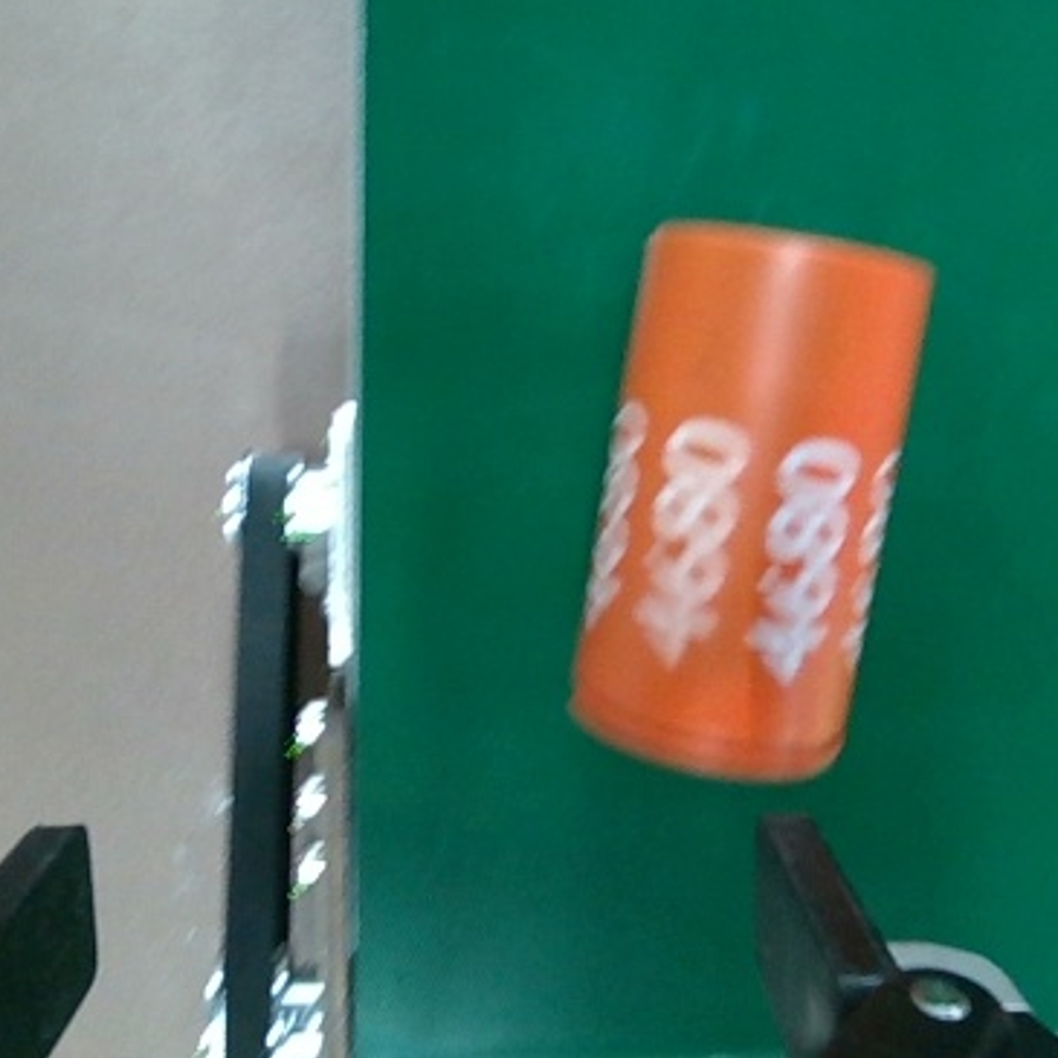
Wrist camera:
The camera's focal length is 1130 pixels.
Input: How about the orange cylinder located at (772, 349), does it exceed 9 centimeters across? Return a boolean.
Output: False
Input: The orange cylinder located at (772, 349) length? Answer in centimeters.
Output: I'd guess 9 centimeters.
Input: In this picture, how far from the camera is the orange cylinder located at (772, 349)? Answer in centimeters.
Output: I'd estimate 18 centimeters.
